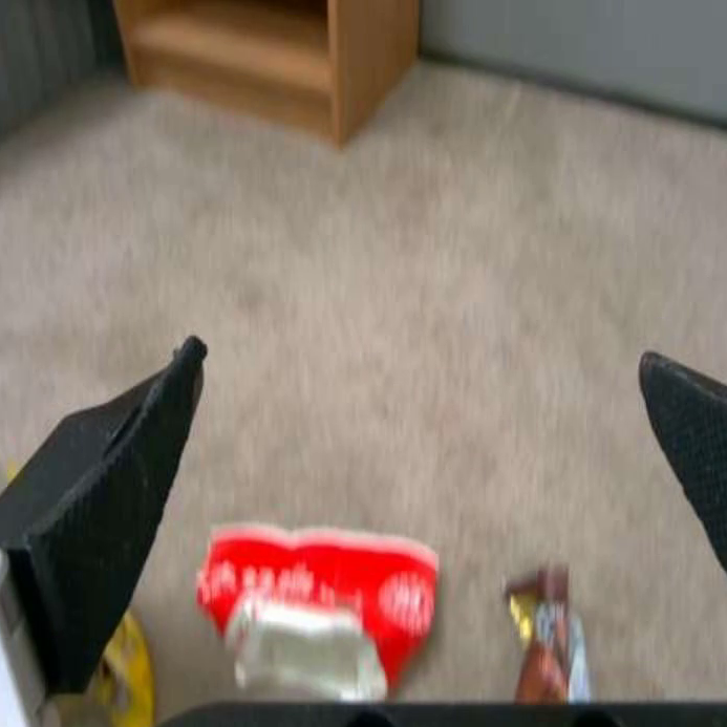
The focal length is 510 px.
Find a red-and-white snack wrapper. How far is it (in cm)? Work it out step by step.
Position in the image: (323, 612)
Opposite edges: (198, 597), (430, 625)
Size in pixels = √((430 − 198)² + (625 − 597)²) = 234 px
Physical size ≈ 14.2 cm
Depth = focal length × physical size / size in pixels = 510 × 14.2 / 234 = 30.9 cm
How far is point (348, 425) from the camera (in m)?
0.437
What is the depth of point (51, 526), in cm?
7.1
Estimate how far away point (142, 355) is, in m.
0.484
